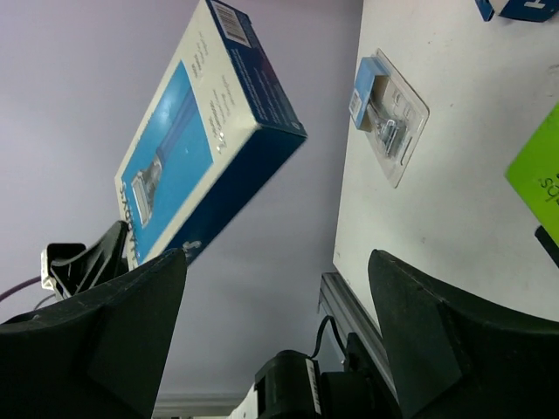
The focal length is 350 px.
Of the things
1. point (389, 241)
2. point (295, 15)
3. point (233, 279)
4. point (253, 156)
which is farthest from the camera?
point (233, 279)

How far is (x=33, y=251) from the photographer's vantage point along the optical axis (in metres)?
0.62

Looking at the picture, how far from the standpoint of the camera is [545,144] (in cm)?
15.3

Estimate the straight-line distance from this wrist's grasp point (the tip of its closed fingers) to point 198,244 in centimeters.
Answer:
10.0

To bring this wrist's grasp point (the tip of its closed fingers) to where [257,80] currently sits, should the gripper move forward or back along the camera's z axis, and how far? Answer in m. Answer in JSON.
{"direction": "forward", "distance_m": 0.033}

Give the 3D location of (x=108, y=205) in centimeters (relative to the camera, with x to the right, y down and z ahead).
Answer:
(-30.6, -0.5, 62.1)

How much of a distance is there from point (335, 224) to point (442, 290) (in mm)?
599

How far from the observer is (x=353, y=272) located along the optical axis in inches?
21.26

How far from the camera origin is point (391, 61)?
17.30 inches

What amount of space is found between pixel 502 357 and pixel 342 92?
0.62m

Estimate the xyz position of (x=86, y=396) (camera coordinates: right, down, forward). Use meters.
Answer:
(-0.042, 0.041, 0.074)

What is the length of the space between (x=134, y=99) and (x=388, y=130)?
1.404ft

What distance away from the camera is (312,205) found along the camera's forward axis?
0.67m

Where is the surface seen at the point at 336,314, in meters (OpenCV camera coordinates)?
(0.104, 0.188, 0.607)

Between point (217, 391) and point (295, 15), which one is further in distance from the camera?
point (217, 391)

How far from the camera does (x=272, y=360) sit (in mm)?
425

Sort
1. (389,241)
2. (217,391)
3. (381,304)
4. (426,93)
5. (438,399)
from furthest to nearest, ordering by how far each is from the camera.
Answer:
(217,391)
(389,241)
(426,93)
(381,304)
(438,399)

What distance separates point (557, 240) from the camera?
14.6 cm

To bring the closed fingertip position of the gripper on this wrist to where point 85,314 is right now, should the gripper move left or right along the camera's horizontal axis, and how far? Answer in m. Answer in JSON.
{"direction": "left", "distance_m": 0.041}

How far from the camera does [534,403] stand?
56mm

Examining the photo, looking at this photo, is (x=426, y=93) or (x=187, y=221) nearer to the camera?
(x=187, y=221)

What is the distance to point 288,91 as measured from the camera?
618 mm

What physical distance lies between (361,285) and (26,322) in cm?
47.7

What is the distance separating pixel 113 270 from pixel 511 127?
13.01 inches

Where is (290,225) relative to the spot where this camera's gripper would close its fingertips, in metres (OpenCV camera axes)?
(0.028, 0.015, 0.527)

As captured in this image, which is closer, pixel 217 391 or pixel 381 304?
pixel 381 304

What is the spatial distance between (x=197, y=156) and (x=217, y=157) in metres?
0.02
